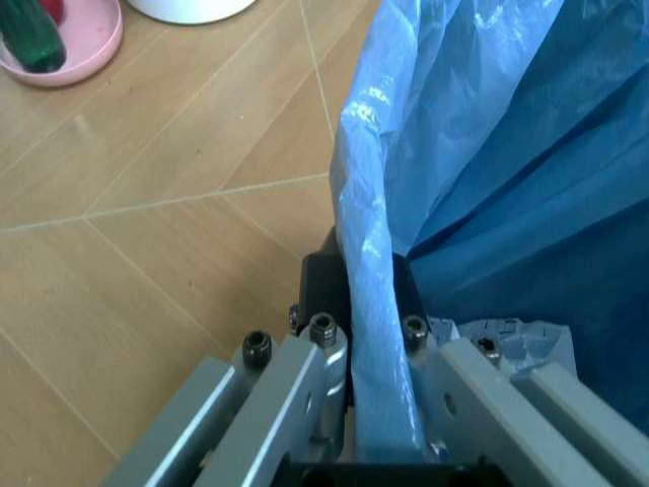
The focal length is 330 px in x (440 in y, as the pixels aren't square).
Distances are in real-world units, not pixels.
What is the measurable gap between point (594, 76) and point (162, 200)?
0.516m

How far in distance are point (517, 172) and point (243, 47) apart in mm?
606

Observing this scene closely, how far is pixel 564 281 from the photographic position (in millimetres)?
184

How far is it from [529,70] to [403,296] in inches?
4.86

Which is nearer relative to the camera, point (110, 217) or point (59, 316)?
point (59, 316)

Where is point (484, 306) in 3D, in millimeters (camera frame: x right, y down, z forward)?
(106, 29, 212)

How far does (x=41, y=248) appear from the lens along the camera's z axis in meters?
0.460

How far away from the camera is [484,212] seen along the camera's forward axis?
19.3cm

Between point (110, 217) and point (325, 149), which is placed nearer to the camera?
point (110, 217)

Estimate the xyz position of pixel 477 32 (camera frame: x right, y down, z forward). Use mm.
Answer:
(65, -67, 136)

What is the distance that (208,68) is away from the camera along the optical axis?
62.1 centimetres

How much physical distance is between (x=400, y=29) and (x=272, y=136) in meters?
0.495

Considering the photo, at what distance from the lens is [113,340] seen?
16.65 inches

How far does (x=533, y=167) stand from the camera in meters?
0.176

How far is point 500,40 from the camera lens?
138 millimetres

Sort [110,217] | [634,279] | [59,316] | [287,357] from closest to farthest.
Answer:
[287,357], [634,279], [59,316], [110,217]

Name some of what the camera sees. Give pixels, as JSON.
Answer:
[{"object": "crinkly light blue bag liner", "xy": [369, 305]}]

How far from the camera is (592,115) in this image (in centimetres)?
15.7
